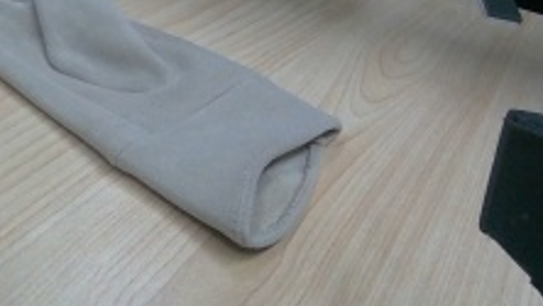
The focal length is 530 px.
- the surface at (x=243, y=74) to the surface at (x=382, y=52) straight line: 88mm.
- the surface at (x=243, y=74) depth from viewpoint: 259mm.
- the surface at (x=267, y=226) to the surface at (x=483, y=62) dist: 189mm.
